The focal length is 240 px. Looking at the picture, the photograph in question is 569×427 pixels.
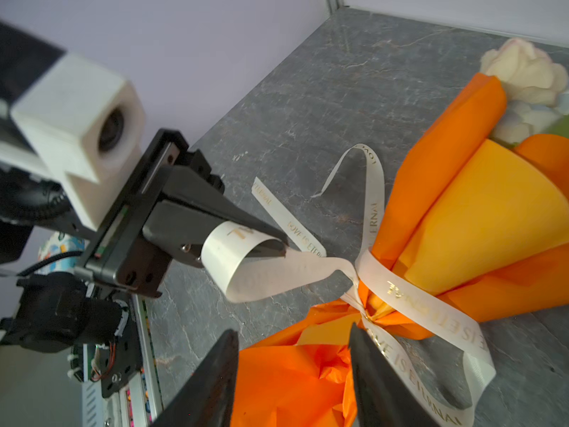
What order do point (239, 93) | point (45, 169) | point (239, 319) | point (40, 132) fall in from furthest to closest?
point (239, 93), point (239, 319), point (45, 169), point (40, 132)

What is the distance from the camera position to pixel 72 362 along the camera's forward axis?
1.437 ft

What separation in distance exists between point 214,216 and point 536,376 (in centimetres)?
28.9

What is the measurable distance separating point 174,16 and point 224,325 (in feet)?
1.802

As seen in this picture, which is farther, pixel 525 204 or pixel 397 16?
pixel 397 16

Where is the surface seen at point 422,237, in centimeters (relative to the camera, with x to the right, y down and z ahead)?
(12.4, 2.0, 21.0)

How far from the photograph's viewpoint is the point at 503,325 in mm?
219

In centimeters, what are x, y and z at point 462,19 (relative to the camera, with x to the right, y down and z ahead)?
(30.6, -31.2, 38.8)

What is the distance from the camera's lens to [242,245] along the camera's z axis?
0.442 feet

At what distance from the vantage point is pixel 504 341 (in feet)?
0.705

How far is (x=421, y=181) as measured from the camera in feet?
0.722

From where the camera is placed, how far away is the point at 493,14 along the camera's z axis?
0.353 meters

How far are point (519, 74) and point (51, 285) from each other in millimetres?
601

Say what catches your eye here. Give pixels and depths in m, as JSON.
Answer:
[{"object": "cream lettered ribbon", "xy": [421, 303], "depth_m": 0.198}]

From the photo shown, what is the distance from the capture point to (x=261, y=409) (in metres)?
0.224

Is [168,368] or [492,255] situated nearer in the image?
[492,255]

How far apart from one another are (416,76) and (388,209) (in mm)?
282

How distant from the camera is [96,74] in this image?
3.31 inches
